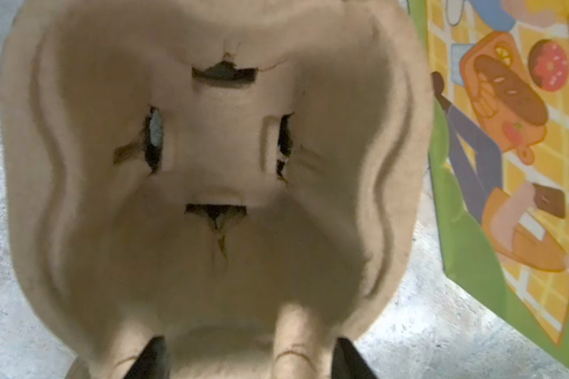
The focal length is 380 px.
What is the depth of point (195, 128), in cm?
13.3
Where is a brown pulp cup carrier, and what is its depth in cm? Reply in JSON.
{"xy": [216, 89], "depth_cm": 12.9}
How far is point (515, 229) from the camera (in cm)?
14.8
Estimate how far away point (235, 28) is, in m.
0.095
